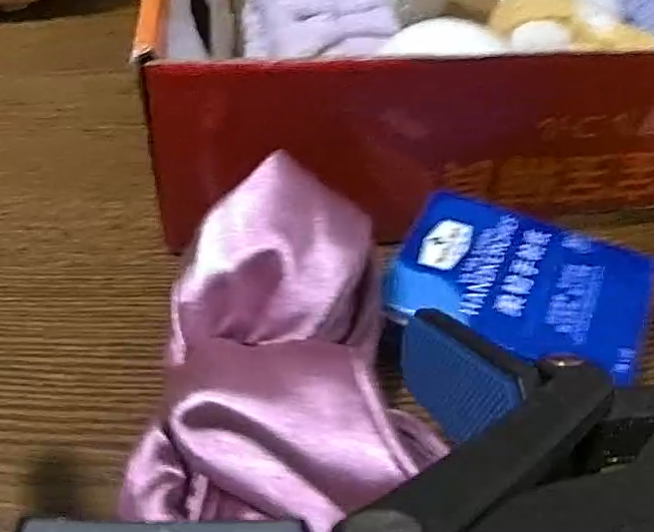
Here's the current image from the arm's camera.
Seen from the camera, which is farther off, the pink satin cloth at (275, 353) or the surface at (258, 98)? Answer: That would be the surface at (258, 98).
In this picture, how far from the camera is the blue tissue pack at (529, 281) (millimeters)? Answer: Roughly 198 mm.
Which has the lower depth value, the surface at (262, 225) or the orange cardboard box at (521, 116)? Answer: The surface at (262, 225) is nearer the lens.
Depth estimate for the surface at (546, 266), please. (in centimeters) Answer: Approximately 20.2 cm.
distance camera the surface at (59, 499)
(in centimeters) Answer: Somewhere near 17.1 cm.
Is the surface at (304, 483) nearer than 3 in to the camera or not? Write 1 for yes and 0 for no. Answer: 0
